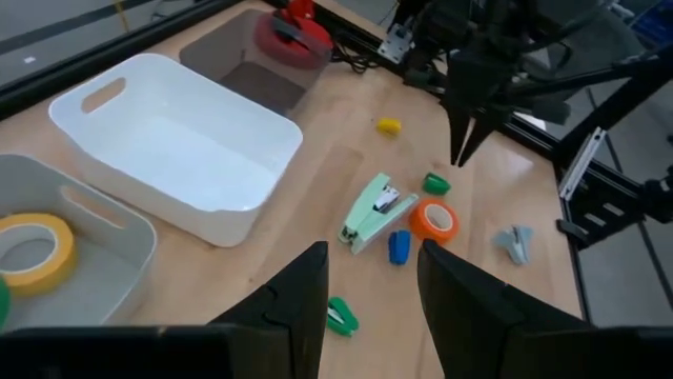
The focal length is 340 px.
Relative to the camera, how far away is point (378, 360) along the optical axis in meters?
0.33

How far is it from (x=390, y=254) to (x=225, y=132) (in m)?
0.24

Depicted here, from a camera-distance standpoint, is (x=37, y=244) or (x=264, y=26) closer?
(x=37, y=244)

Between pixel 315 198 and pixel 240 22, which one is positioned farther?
pixel 240 22

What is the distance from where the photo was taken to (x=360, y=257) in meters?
0.40

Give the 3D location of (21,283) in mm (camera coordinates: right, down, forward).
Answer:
(-231, 66, 246)

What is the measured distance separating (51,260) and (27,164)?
0.07 m

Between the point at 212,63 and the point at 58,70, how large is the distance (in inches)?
6.73

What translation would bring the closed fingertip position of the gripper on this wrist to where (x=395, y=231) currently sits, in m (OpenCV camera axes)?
(0.063, 0.030, 0.332)

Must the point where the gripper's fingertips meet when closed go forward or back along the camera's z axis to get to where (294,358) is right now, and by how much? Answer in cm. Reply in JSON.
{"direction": "back", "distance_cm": 4.7}

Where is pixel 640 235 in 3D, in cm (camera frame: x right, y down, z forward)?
(217.1, 30.2, 242.4)

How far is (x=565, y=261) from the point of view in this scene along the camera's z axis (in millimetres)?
528

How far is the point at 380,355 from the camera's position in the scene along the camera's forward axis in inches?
13.10

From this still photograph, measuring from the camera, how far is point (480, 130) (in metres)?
0.39

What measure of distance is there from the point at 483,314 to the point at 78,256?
0.33 metres

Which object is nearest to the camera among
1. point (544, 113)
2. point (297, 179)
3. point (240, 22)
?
point (544, 113)

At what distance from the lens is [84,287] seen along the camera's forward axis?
27.7cm

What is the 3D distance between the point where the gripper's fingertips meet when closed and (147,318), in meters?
0.26

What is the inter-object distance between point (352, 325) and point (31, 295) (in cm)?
26.2

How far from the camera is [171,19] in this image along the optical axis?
52.1 cm

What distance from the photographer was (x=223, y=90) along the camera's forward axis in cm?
36.5

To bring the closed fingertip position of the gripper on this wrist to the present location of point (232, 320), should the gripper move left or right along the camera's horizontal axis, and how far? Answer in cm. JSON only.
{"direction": "left", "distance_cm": 2.9}

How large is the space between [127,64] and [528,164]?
0.68 metres

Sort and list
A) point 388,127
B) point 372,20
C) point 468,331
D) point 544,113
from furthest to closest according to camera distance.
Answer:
point 372,20, point 388,127, point 544,113, point 468,331

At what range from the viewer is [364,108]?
1.921 ft

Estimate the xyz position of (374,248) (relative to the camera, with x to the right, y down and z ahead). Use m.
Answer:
(0.043, 0.067, 0.411)

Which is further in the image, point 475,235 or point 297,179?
point 475,235
